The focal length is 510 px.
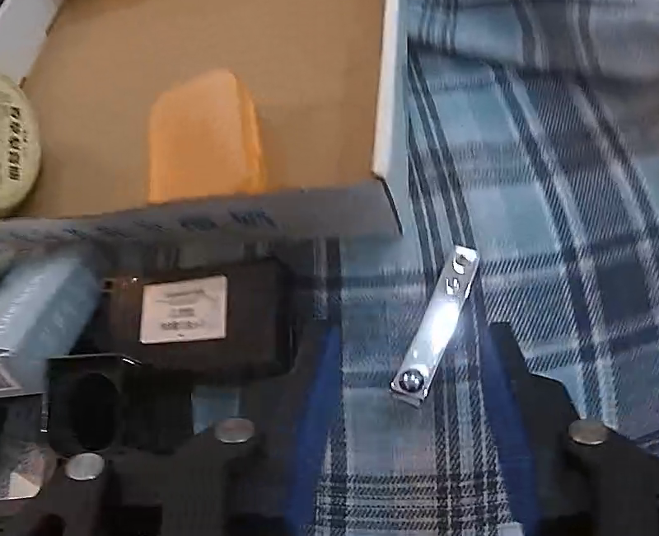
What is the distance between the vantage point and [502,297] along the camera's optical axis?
14.6cm

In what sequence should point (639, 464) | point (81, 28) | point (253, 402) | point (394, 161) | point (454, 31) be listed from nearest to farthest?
point (639, 464) < point (394, 161) < point (253, 402) < point (454, 31) < point (81, 28)

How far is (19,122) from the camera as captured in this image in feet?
0.681

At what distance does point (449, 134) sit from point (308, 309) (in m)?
0.078

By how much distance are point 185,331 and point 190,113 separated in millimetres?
82

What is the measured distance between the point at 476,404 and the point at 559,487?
6.8cm

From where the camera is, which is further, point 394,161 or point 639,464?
point 394,161

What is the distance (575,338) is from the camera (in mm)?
134

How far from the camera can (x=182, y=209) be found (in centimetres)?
14.8

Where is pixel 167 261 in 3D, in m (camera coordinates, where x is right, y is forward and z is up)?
(-0.059, 0.180, 0.001)

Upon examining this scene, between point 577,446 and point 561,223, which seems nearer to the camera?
point 577,446

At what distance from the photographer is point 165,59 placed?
0.223 m

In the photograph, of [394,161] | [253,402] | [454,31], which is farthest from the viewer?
[454,31]

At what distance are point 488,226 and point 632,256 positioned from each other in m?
0.048

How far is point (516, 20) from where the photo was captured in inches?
6.63

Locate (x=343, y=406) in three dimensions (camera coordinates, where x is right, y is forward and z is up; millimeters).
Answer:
(3, 147, -41)

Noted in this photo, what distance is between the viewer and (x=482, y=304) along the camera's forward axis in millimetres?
146

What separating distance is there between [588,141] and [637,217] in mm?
34

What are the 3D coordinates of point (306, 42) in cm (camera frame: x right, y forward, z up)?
(-1.2, 20.0, 9.5)

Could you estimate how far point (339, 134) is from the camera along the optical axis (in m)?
0.179

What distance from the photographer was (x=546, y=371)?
0.134m

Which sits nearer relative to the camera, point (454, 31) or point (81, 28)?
point (454, 31)
